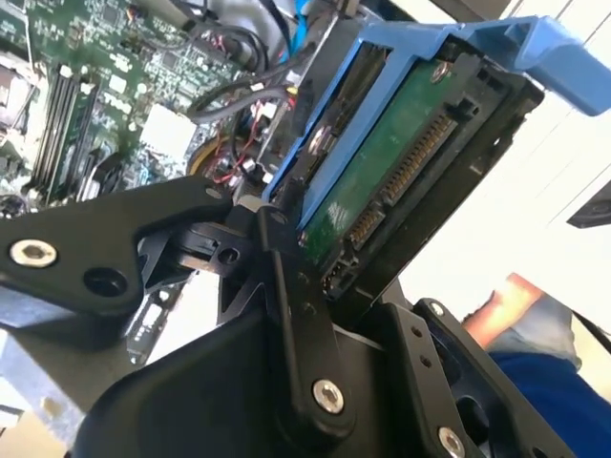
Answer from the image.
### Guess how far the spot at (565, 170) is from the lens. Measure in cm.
43.3 cm

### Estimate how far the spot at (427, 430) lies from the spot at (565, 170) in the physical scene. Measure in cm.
46.9 cm

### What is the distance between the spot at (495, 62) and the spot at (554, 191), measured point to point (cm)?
44.1 cm

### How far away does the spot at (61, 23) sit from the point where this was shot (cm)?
34.4 cm

